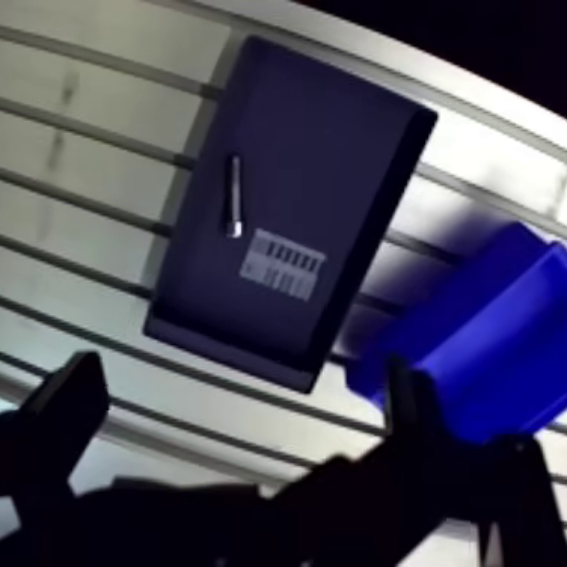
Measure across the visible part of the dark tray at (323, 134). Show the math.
Actual size ≈ 20.8 cm
Opposite edges: (221, 362), (343, 73)
Size in pixels = √((343 - 221)² + (362 - 73)²) = 314 px
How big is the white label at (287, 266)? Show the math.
Actual size ≈ 4.9 cm
Opposite edges: (248, 252), (316, 278)
Size in pixels = √((316 - 248)² + (278 - 252)²) = 73 px
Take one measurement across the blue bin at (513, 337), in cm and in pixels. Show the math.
Actual size ≈ 11.8 cm
Opposite edges: (436, 291), (546, 423)
Size in pixels = √((546 - 436)² + (423 - 291)²) = 172 px
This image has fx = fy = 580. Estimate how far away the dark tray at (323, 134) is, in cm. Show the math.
Distance from the camera = focal length × actual size / size in pixels = 580 × 20.8 / 314 = 38.4 cm
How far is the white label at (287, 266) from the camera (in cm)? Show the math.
Distance from the camera = focal length × actual size / size in pixels = 580 × 4.9 / 73 = 38.9 cm
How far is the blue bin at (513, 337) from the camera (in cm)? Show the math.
Distance from the camera = focal length × actual size / size in pixels = 580 × 11.8 / 172 = 39.8 cm
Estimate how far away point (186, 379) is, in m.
0.428
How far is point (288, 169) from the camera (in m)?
0.367
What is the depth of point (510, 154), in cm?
37.4
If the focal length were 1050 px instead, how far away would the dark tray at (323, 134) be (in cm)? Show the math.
Distance from the camera = focal length × actual size / size in pixels = 1050 × 20.8 / 314 = 69.6 cm
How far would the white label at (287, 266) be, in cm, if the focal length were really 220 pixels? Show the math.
Distance from the camera = focal length × actual size / size in pixels = 220 × 4.9 / 73 = 14.8 cm
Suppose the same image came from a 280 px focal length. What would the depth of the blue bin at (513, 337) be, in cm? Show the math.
Distance from the camera = focal length × actual size / size in pixels = 280 × 11.8 / 172 = 19.2 cm
